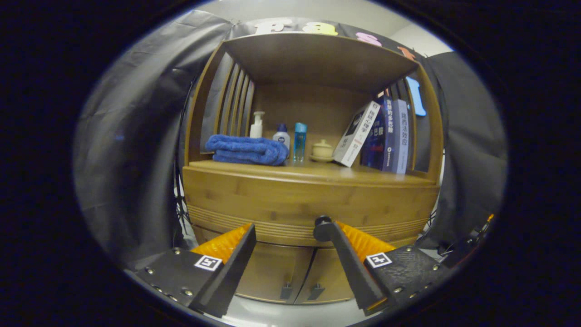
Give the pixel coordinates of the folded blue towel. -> (248,150)
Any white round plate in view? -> No
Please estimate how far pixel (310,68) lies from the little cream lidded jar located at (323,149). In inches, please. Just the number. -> 13.5
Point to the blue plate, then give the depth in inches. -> Not in frame
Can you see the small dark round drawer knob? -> Yes
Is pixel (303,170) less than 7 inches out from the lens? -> No
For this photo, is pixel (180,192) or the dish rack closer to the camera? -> Can't see any dish rack
